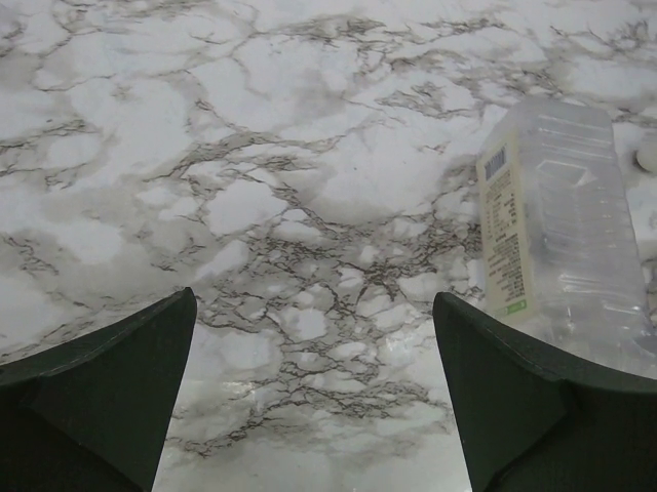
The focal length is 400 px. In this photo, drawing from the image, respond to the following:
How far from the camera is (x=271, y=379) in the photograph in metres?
0.26

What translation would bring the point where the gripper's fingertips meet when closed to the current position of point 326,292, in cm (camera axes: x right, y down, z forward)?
(0.3, 1.0, 13.4)

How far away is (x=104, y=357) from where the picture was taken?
90 millimetres

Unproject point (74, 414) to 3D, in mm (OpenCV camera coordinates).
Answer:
(-52, 33, 80)

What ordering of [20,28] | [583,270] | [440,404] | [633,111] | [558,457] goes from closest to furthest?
1. [558,457]
2. [583,270]
3. [440,404]
4. [20,28]
5. [633,111]

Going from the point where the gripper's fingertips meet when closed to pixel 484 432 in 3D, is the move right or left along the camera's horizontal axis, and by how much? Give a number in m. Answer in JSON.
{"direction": "right", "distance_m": 0.046}

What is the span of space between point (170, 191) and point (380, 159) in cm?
16.6

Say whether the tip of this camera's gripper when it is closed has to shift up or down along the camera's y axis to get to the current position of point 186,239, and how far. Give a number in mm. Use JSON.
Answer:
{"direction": "up", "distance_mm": 27}

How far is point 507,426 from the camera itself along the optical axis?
89mm

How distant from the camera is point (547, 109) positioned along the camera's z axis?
0.923ft

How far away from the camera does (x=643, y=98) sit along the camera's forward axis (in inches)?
17.17

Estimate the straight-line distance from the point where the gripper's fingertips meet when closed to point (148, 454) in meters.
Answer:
0.07

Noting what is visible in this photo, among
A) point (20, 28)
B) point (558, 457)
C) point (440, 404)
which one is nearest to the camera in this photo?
point (558, 457)

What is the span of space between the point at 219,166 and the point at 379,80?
0.17m

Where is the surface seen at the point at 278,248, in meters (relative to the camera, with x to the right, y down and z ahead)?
(-0.038, -0.002, 0.288)

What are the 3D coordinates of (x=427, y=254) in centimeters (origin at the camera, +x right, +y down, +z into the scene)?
(7.4, 0.3, 31.0)

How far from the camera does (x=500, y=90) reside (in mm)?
395

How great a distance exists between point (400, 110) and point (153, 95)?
0.679 feet

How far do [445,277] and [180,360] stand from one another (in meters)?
0.22

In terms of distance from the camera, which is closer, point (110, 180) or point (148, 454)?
point (148, 454)

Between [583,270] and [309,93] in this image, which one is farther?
[309,93]

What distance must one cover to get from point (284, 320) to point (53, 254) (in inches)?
6.07

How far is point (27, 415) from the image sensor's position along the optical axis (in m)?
0.07

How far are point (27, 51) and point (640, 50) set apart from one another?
0.62 meters

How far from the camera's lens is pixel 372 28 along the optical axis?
39.1 centimetres

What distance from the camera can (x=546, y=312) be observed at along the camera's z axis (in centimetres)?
22.9

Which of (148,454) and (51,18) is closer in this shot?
(148,454)
